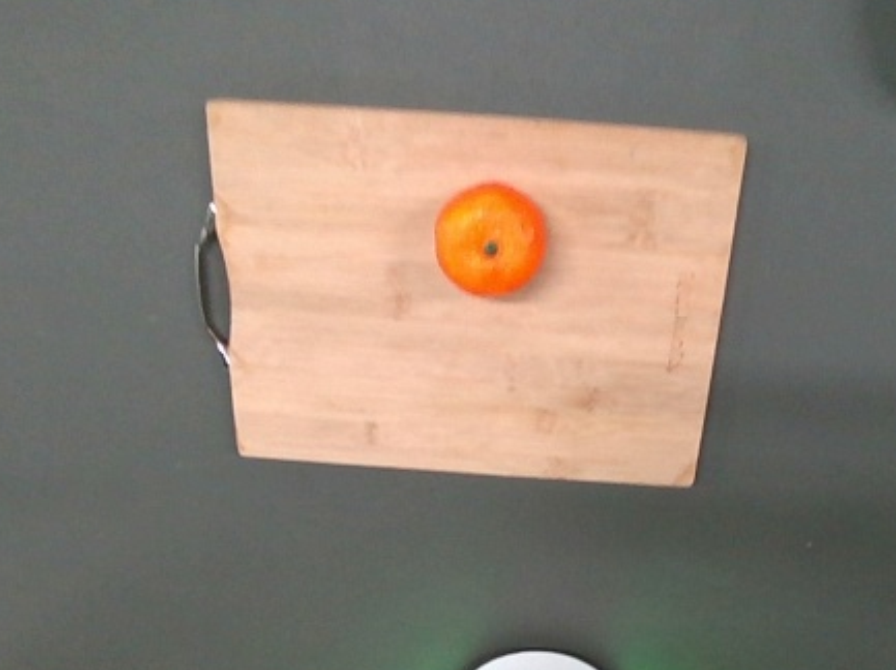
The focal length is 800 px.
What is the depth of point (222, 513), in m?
0.605
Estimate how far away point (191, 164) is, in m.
0.507
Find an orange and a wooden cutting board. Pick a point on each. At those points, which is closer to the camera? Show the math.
Orange: at (491, 234), depth ≈ 45.5 cm
Wooden cutting board: at (367, 360), depth ≈ 54.4 cm
Depths: 45.5 < 54.4
Closer to the camera: orange
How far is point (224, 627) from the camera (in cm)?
64.6
